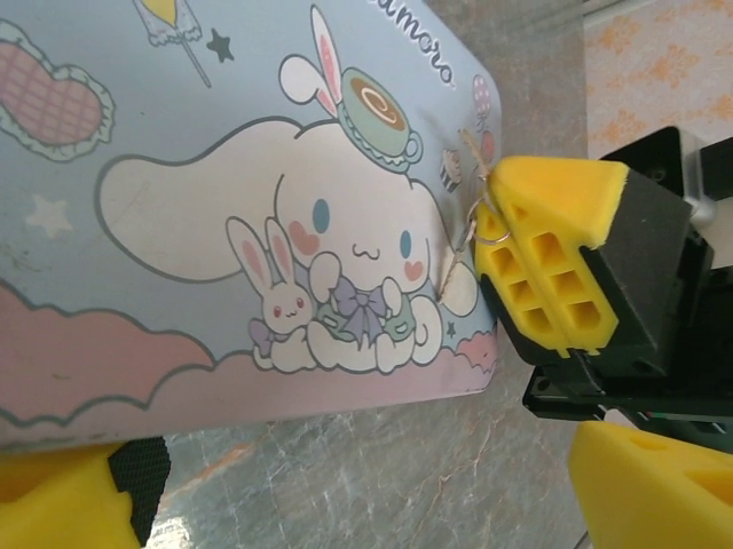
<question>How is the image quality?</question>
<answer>Slightly soft and grainy, but clear enough</answer>
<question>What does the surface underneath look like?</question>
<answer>Grey, marble-like and veined</answer>
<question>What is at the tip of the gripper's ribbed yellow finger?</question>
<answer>A small thin ring with pale, string-like pieces is at the fingertip.</answer>
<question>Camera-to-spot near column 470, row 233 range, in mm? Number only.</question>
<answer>150</answer>
